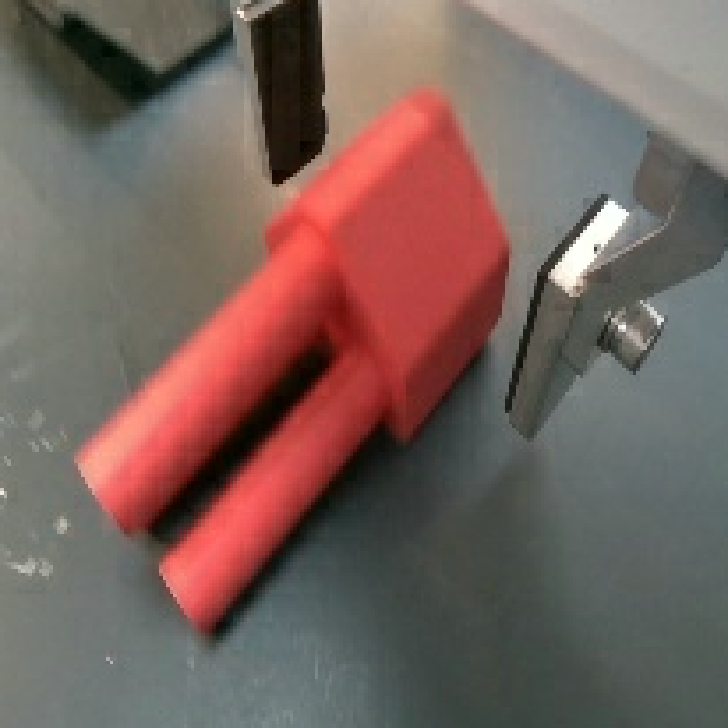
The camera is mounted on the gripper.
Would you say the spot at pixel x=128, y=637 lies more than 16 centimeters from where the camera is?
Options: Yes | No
No

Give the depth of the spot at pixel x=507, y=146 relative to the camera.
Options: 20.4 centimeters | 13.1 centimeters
20.4 centimeters

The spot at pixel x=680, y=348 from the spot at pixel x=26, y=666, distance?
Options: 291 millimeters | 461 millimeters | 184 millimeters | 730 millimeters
184 millimeters

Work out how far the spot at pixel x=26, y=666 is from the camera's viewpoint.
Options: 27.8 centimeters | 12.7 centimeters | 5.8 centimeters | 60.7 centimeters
12.7 centimeters

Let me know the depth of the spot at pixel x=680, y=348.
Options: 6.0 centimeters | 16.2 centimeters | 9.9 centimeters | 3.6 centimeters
16.2 centimeters

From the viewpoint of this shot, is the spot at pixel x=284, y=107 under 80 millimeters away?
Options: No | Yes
No

